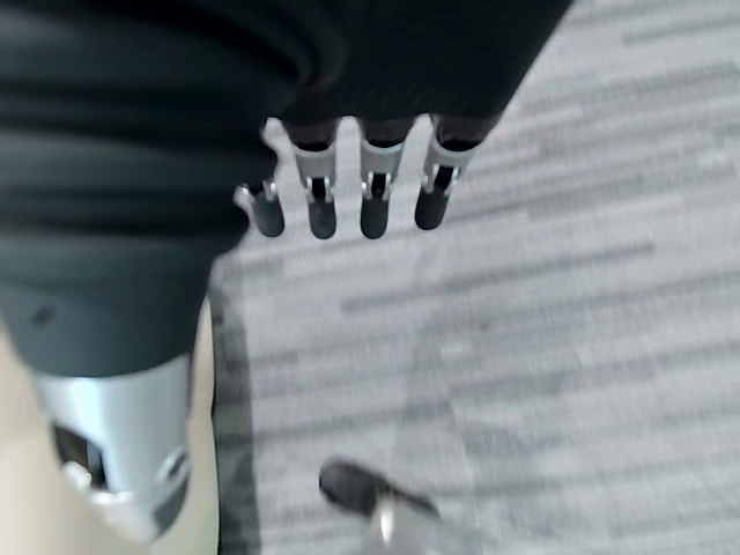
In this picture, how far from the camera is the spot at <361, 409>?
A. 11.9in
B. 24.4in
B
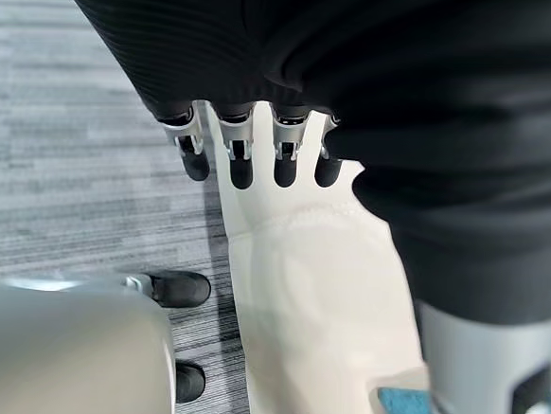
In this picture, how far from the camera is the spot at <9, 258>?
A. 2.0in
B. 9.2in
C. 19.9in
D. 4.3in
C
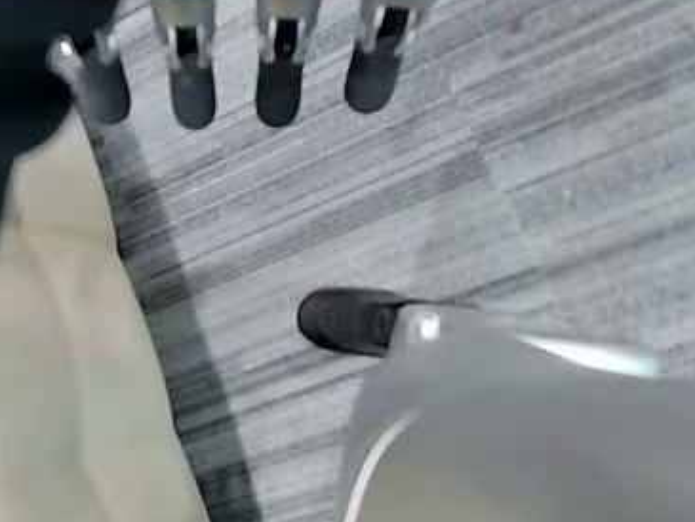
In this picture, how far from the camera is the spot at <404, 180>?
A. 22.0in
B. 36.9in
A
